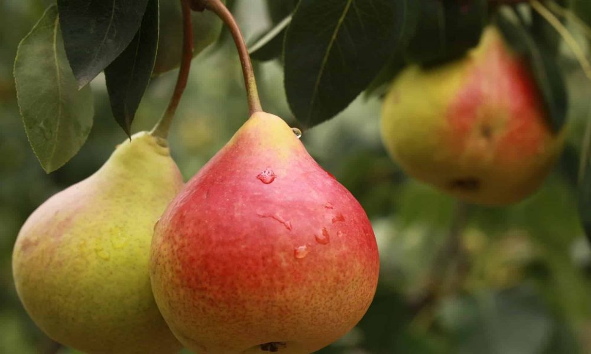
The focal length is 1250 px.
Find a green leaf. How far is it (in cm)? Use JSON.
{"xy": [51, 95], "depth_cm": 40.5}
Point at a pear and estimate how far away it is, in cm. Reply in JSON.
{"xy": [471, 125], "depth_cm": 50.9}
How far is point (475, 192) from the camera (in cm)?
53.6
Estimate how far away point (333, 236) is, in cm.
36.0
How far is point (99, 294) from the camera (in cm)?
38.6
